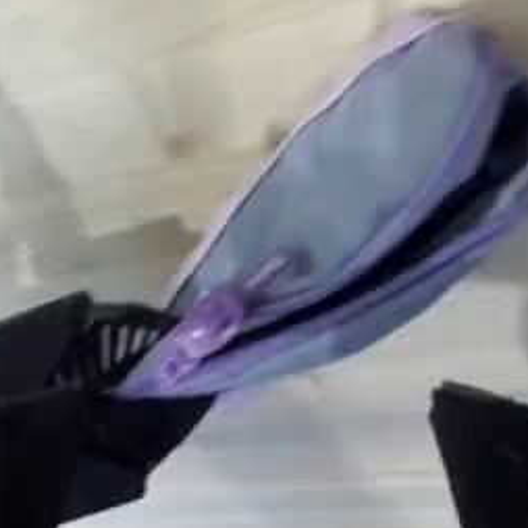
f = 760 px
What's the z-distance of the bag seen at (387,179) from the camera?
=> About 24.9 cm.
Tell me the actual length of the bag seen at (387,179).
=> About 16.6 cm.
